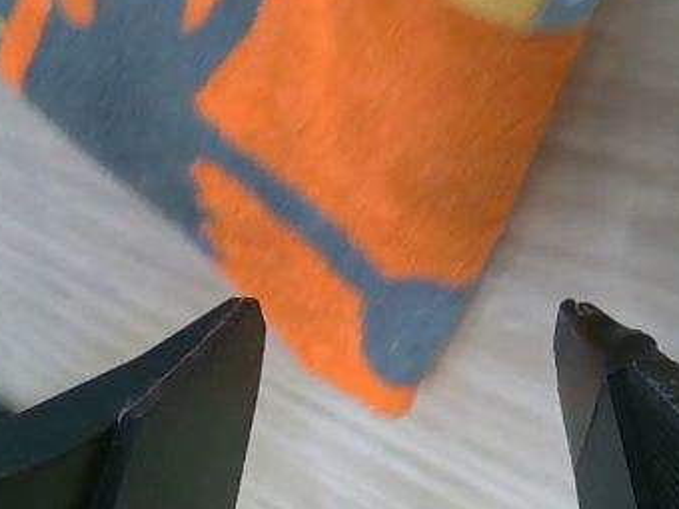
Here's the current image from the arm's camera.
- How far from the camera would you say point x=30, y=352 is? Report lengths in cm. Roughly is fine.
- That's 42 cm.
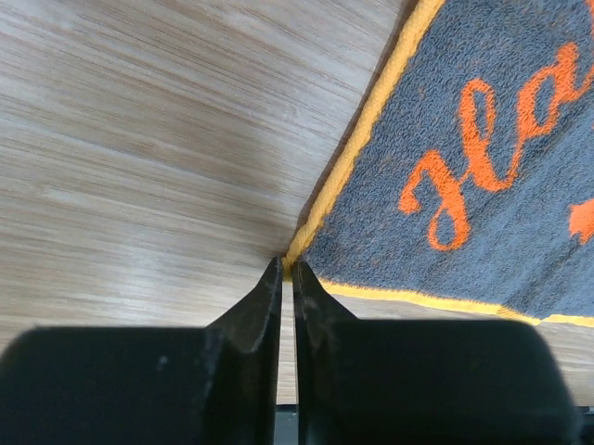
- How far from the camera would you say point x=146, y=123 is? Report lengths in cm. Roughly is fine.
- That's 10 cm.
